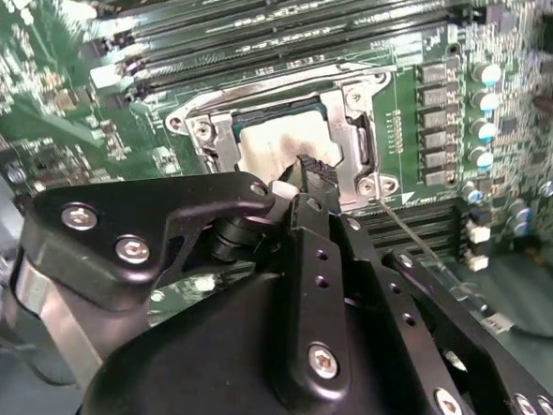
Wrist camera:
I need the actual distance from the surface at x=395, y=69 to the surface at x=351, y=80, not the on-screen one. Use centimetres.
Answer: 1.9 cm.
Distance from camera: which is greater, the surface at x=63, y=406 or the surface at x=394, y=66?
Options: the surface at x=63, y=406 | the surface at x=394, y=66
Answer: the surface at x=63, y=406
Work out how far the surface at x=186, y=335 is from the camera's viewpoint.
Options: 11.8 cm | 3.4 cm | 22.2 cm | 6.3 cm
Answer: 6.3 cm
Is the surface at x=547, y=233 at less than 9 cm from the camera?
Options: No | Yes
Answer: No
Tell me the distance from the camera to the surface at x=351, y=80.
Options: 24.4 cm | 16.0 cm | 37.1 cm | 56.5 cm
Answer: 16.0 cm
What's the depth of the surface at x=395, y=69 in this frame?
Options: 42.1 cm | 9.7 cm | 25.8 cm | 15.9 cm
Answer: 15.9 cm
